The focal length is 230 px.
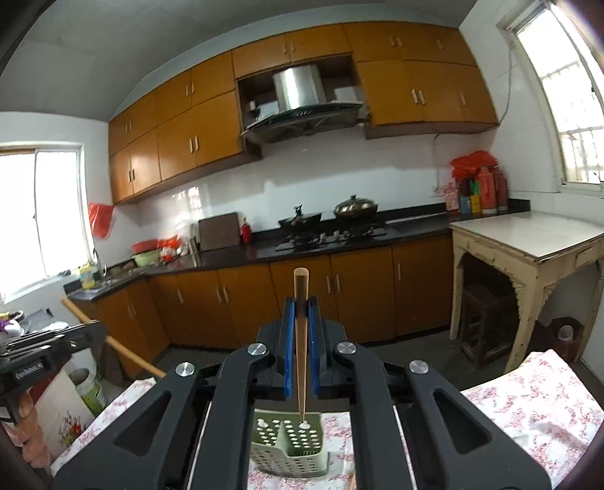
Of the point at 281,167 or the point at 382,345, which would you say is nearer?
the point at 382,345

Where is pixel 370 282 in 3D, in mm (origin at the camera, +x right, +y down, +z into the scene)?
(420, 227, 1362)

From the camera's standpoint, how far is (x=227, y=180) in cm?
197.0

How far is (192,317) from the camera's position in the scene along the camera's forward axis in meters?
1.637

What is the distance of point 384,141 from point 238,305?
169.2 cm

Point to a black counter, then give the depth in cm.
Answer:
(339, 249), 134.9 cm

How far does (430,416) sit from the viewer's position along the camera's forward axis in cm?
4.4

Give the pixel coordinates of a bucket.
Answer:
(89, 388)

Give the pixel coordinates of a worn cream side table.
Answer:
(529, 241)

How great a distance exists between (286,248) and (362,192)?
0.787m

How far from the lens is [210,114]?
149.2cm

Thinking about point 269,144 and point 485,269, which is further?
point 269,144

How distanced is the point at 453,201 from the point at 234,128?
179.1cm

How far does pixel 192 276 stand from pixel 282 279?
0.677m

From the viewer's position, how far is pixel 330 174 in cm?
181.8

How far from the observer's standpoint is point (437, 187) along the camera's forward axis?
1682 mm

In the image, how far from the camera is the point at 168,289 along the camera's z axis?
5.304ft

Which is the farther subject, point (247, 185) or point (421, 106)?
point (247, 185)

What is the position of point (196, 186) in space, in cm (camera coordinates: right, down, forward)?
(-101.7, -56.7, 203.3)

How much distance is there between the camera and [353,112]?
1358 mm

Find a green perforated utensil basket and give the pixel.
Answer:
(291, 447)
